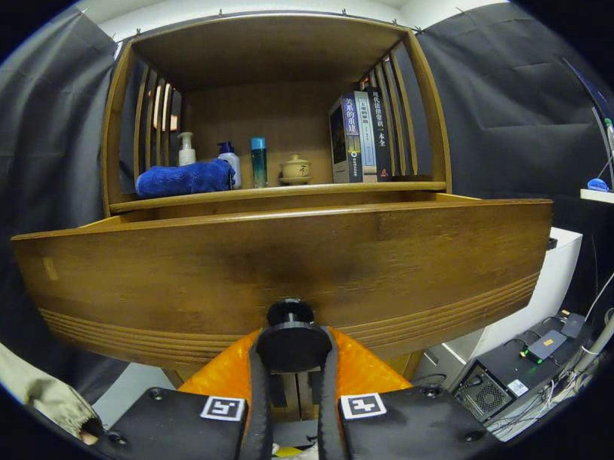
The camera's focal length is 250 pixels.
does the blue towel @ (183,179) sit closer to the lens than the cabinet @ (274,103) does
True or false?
True.
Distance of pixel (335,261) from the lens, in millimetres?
151 millimetres.
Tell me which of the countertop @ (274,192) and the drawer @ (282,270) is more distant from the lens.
The countertop.
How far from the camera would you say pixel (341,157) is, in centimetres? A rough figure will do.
58 centimetres.
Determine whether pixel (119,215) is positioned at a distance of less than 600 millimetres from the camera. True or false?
True.
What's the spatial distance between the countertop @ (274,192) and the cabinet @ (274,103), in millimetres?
474 millimetres.
